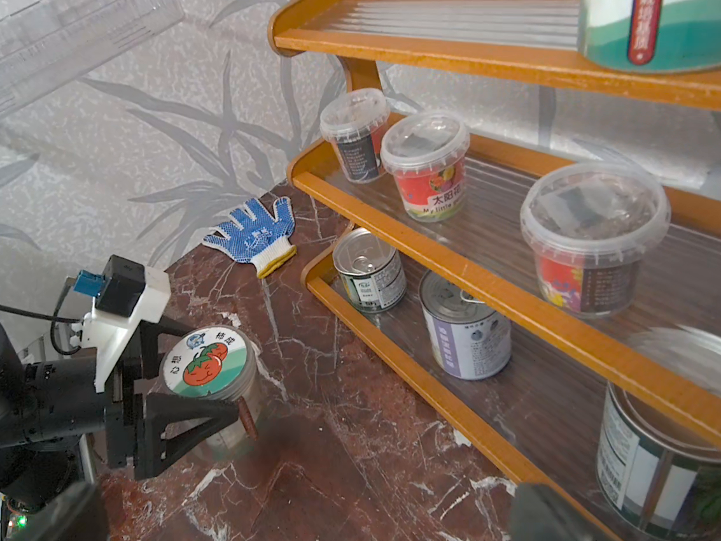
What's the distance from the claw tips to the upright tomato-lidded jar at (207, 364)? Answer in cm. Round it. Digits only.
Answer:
30
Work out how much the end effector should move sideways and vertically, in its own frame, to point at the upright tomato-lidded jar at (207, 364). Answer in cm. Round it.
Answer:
left 9 / down 16
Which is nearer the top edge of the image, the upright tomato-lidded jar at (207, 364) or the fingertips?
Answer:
the upright tomato-lidded jar at (207, 364)
